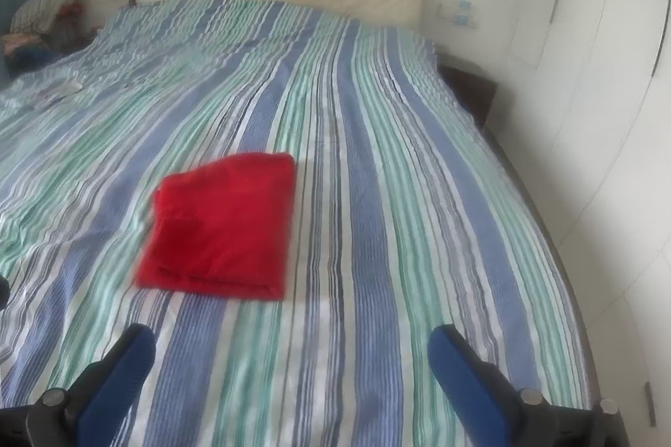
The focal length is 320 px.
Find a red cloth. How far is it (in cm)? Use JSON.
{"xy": [219, 238], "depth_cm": 40.8}
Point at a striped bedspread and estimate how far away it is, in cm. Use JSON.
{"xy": [295, 426], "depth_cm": 27.3}
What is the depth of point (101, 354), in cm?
30.1
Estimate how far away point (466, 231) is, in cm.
46.4
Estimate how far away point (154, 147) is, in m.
0.582
